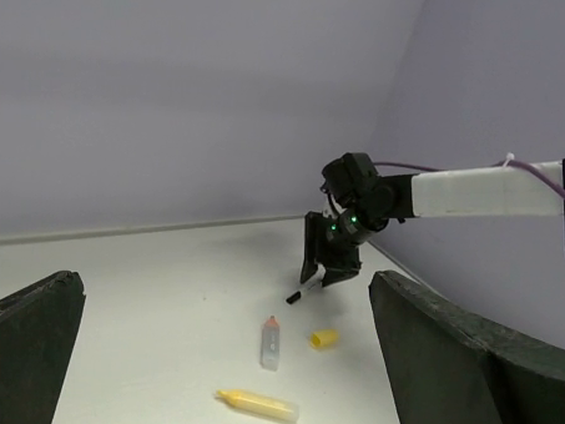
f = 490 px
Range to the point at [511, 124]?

901 mm.

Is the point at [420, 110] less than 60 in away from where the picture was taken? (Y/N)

Y.

